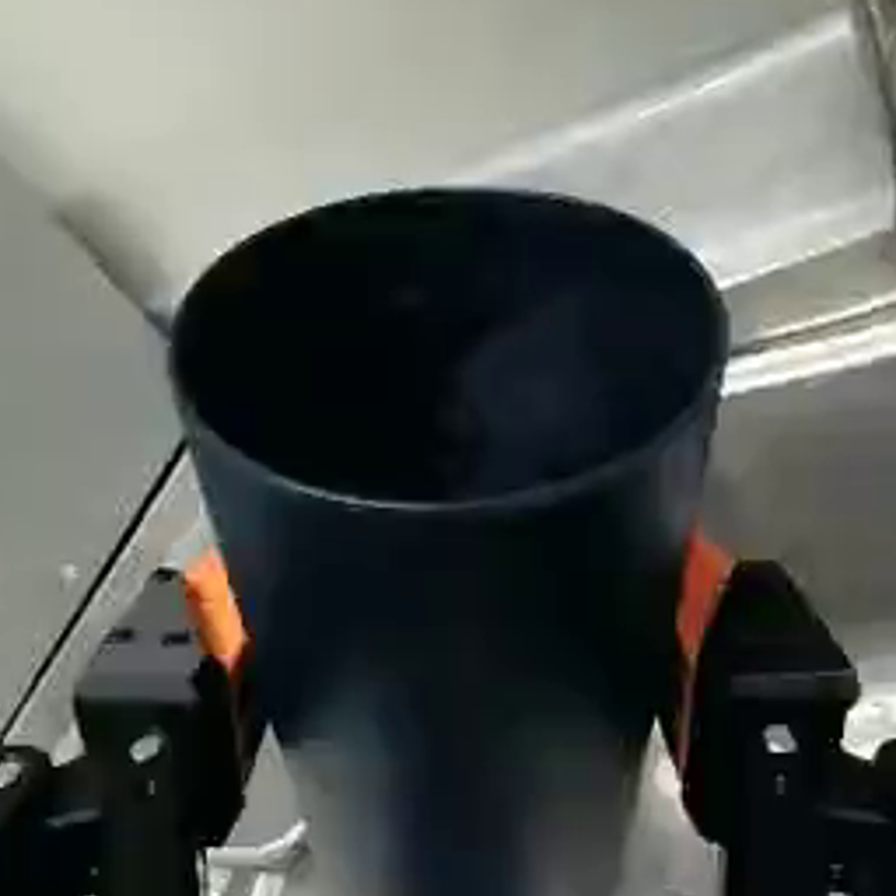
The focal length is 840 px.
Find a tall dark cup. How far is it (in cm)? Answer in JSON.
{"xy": [449, 390], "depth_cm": 17.1}
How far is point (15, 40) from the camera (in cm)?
52.3
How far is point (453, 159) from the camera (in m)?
0.512
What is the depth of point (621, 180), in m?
0.473
